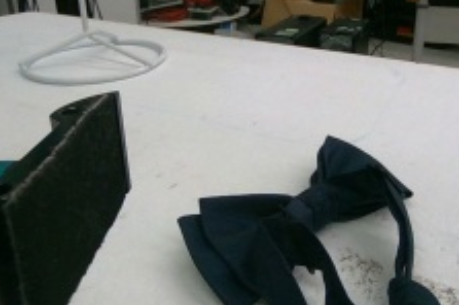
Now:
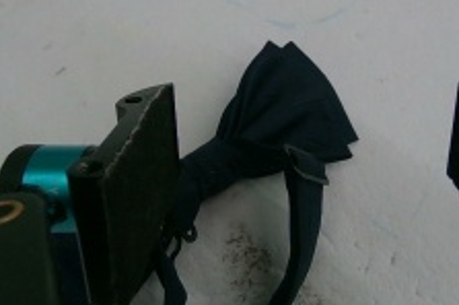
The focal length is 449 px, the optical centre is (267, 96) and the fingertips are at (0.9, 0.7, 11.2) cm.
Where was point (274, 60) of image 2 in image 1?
[335, 144]
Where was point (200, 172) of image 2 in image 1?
[311, 200]
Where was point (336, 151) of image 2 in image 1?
[401, 192]
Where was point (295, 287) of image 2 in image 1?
[410, 250]
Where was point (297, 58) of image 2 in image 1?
[349, 144]
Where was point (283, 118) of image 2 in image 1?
[355, 168]
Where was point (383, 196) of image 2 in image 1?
[448, 220]
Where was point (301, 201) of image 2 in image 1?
[397, 199]
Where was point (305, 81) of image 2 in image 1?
[359, 155]
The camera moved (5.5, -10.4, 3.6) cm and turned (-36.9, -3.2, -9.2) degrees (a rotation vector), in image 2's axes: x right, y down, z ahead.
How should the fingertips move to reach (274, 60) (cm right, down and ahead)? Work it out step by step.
In image 1: (335, 144)
Lens distortion: small
Corrected for the turn = (335, 144) rotated by (36.9, 3.2, 9.2) degrees = (390, -156)
Shift in y = -156 - 60 = -216 px
Pixels from centre = -156 - 96 = -252 px
Depth = (focal length * move down - pixels from centre * move ahead) / shift = (449 * (-10.4) - (-252) * 3.6) / (-216) = (-4669.6 - (-907.2)) / (-216) = -3762.4 / (-216) = 17.4 cm
Right of the camera = (x - centre x) * depth / focal length = (274 - 267) * 17.4 / 449 = 0.3 cm
Down from the camera = (y - centre y) * depth / focal length = (60 - 96) * 17.4 / 449 = -1.4 cm
Offset = (right, down, depth) - fingertips = (0.3, -1.4, 17.4) - (0.9, 0.7, 11.2) = (-0.6, -2.1, 6.2) cm
Between the fingers? no
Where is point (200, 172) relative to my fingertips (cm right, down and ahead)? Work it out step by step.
In image 1: (311, 200)
Lens distortion: small
Corrected for the turn = (311, 200) rotated by (36.9, 3.2, 9.2) degrees = (347, -93)
Shift in y = -93 - 172 = -265 px
Pixels from centre = -93 - 96 = -189 px
Depth = (focal length * move down - pixels from centre * move ahead) / shift = (449 * (-10.4) - (-189) * 3.6) / (-265) = (-4669.6 - (-680.4)) / (-265) = -3989.2 / (-265) = 15.1 cm
Right of the camera = (x - centre x) * depth / focal length = (200 - 267) * 15.1 / 449 = -2.3 cm
Down from the camera = (y - centre y) * depth / focal length = (172 - 96) * 15.1 / 449 = 2.6 cm
Offset = (right, down, depth) - fingertips = (-2.3, 2.6, 15.1) - (0.9, 0.7, 11.2) = (-3.2, 1.9, 3.9) cm
Between the fingers? no
